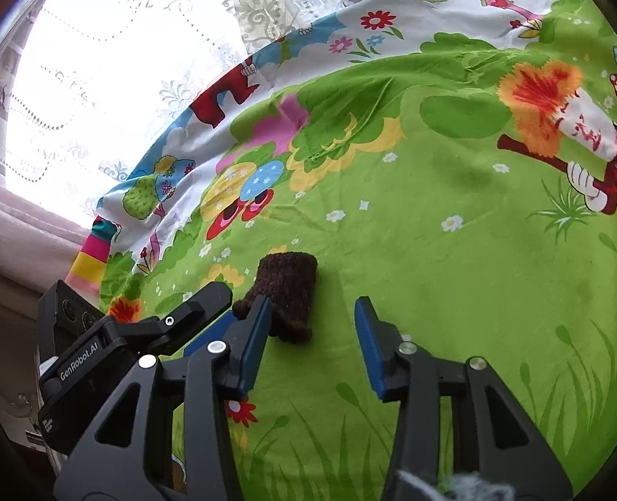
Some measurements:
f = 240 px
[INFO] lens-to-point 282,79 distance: 250 millimeters.
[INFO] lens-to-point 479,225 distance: 109 millimeters.
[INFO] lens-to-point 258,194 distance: 223 millimeters.
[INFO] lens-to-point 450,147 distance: 127 millimeters.
